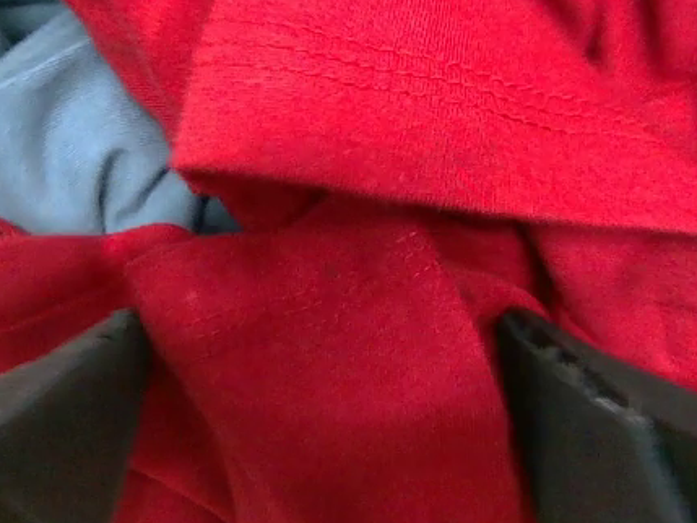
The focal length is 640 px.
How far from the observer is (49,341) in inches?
5.23

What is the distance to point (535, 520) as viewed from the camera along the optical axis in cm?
12.8

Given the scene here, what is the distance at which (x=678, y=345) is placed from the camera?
13.7cm

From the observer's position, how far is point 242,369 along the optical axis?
11.0 centimetres

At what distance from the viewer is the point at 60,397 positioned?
3.93 inches

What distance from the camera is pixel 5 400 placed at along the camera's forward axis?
9.1cm

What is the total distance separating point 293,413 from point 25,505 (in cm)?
4.3

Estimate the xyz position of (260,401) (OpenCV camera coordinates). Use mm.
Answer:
(-15, 24, 111)

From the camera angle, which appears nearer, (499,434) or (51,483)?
(51,483)

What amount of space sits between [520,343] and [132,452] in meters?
0.08

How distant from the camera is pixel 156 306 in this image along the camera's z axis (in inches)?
4.38

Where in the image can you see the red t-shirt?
(418,73)

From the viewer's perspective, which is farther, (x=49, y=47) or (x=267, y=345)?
(x=49, y=47)

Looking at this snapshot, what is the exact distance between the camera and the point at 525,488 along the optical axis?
0.430ft

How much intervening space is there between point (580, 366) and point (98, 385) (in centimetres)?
8.4

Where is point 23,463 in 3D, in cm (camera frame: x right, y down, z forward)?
(-4.5, 2.8, 8.7)

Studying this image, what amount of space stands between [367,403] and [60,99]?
0.310 ft

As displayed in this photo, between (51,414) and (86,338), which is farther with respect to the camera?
(86,338)
